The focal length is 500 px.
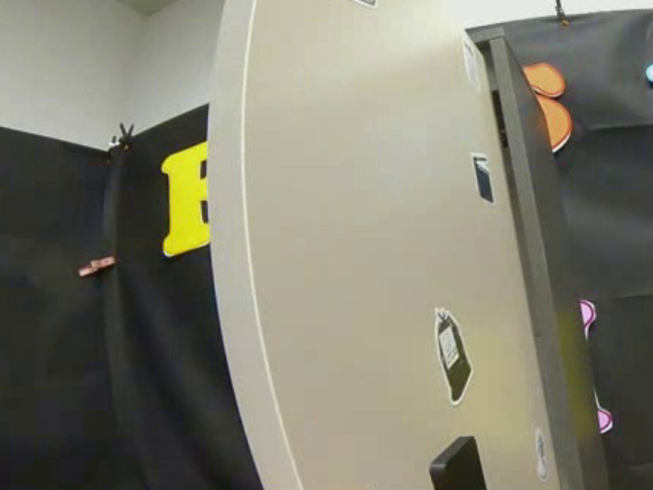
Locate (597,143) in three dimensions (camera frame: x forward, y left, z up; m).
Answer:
(0.898, -0.525, 0.257)

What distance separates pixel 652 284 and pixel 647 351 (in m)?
0.156

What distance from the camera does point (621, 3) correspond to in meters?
0.952

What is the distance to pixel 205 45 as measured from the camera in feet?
4.943

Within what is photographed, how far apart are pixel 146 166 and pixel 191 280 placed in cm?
44.7

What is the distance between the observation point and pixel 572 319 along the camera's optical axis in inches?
18.44

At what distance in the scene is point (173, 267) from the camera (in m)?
1.277

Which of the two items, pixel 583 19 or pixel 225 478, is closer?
pixel 583 19

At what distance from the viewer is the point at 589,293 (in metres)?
0.858

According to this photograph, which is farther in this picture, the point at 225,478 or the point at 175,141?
the point at 175,141

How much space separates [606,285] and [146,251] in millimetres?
1142

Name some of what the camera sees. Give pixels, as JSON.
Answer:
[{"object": "grey shoe cabinet door", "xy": [357, 285]}]

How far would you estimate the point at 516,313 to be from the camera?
1.218ft

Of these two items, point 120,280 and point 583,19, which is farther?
point 120,280

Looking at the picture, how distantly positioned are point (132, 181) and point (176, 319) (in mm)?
493

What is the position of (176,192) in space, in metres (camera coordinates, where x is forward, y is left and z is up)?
(1.332, 0.421, 0.171)

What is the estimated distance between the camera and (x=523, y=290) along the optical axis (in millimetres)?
419

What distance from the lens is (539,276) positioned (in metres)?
0.415
